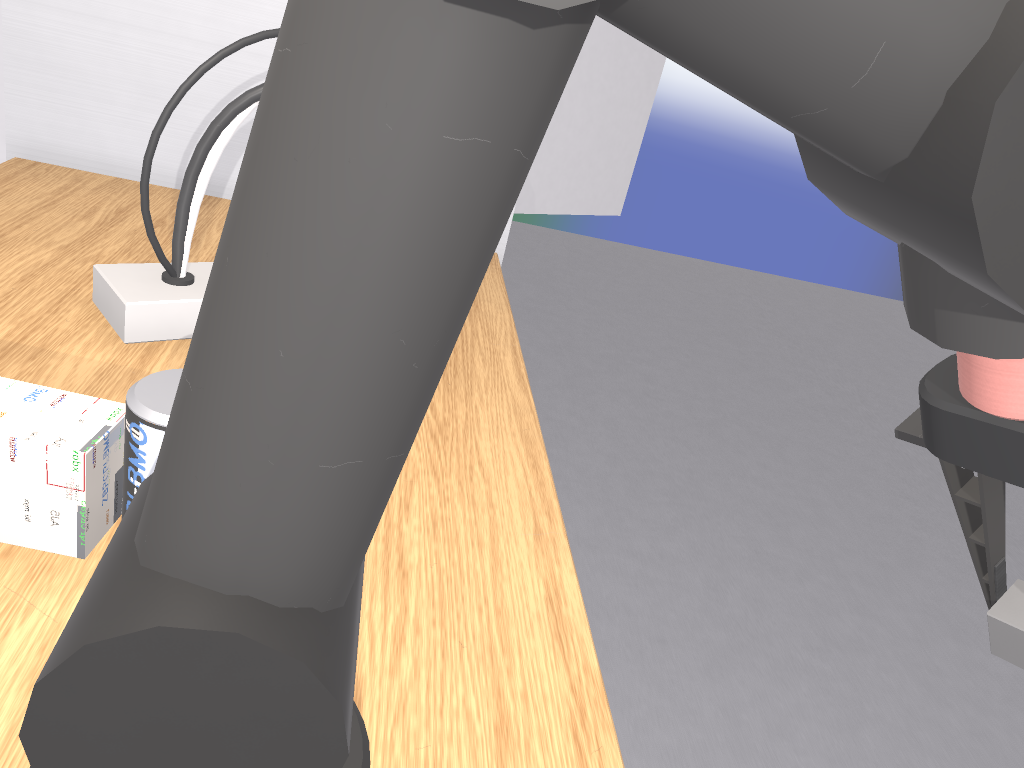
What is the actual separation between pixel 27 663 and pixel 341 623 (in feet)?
0.730

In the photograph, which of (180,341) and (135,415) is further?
(180,341)

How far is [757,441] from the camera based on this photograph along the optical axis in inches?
111.90

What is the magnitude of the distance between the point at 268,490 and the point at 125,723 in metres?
0.097

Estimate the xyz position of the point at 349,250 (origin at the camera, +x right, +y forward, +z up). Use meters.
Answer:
(-0.045, 0.228, 0.037)

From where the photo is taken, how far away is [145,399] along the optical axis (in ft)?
1.454

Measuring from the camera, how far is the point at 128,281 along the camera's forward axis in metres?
0.770

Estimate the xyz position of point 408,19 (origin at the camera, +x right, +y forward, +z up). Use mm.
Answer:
(-26, 205, 91)

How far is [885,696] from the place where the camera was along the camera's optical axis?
5.899 feet

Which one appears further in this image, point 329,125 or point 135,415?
point 135,415

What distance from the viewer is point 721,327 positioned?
3915 millimetres

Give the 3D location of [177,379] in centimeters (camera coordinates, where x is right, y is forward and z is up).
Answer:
(-19.2, 47.0, 0.3)

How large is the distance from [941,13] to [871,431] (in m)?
3.232

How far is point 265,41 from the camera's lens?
3.673 feet

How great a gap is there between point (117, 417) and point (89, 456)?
0.040m

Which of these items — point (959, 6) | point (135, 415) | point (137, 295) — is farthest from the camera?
point (137, 295)

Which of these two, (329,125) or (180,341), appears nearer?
(329,125)

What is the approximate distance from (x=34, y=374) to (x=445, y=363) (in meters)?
0.536

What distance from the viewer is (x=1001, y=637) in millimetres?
387

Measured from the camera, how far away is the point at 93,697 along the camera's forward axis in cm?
26.8

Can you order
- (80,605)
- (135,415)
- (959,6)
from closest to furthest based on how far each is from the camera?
(959,6) < (80,605) < (135,415)

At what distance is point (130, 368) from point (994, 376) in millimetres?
652

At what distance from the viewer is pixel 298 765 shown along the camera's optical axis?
292mm
